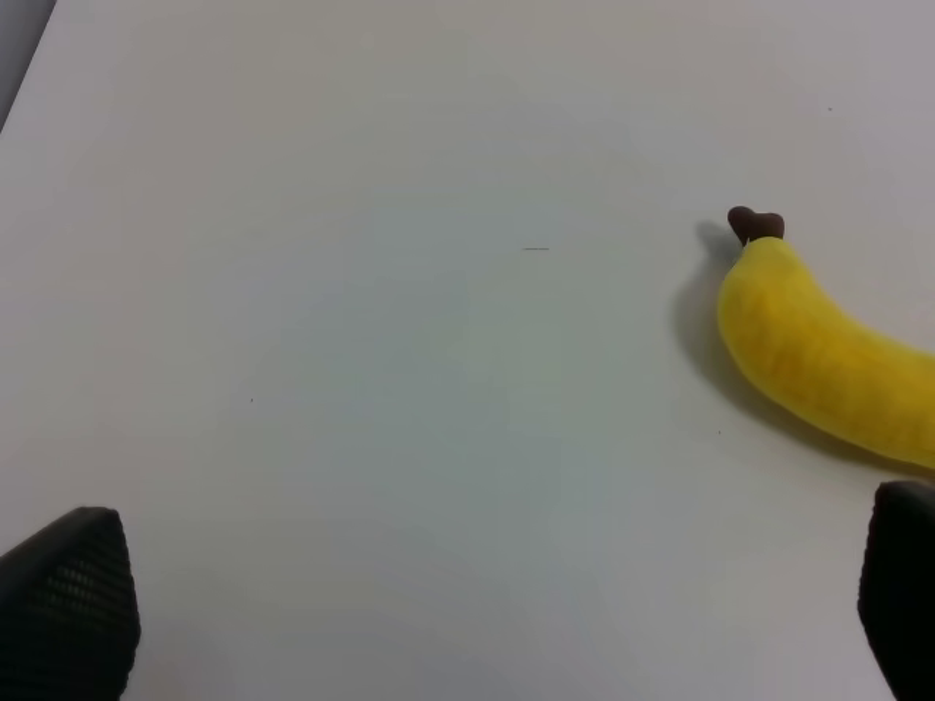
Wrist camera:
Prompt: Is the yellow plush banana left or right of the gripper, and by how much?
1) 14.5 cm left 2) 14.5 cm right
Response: 2

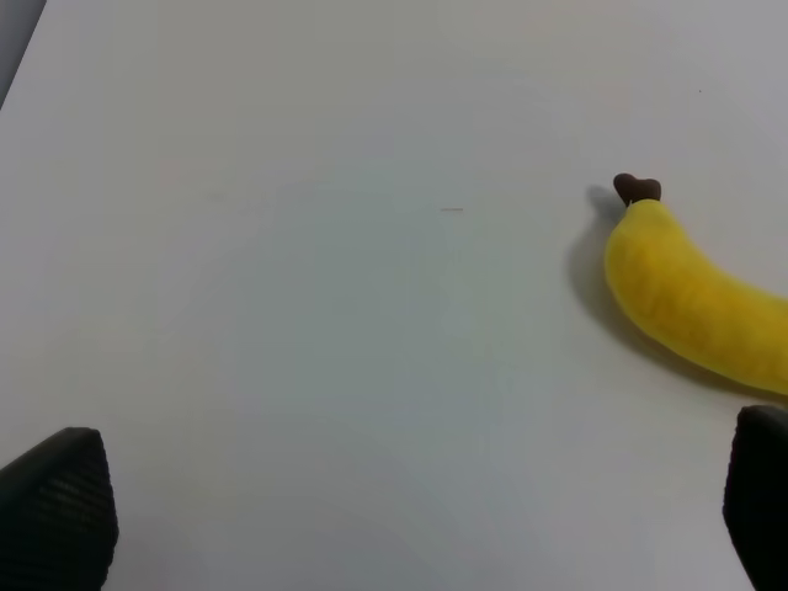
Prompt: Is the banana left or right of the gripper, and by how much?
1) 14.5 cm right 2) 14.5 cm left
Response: 1

